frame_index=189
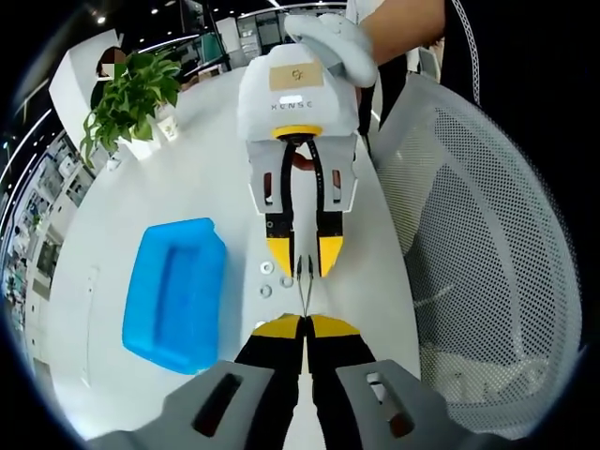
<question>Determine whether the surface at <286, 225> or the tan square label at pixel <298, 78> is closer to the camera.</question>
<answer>Going with the tan square label at pixel <298, 78>.</answer>
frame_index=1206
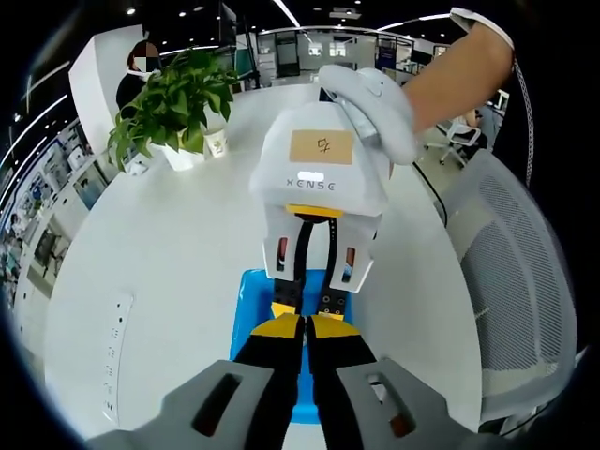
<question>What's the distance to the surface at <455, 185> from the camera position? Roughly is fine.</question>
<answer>30 cm from the camera.</answer>
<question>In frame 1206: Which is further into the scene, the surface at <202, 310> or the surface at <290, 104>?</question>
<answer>The surface at <290, 104> is the more distant one.</answer>
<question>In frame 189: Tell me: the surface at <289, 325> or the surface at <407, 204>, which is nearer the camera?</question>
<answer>The surface at <289, 325> is closer.</answer>
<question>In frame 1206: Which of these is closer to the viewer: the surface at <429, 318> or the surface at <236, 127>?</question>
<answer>It's the surface at <429, 318>.</answer>
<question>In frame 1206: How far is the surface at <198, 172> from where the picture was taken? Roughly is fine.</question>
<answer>Looks like 47 cm.</answer>
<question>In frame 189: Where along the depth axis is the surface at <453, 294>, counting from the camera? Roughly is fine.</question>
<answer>I'd estimate 16 cm.</answer>
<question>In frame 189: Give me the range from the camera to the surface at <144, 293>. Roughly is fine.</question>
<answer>Close to 18 cm.</answer>
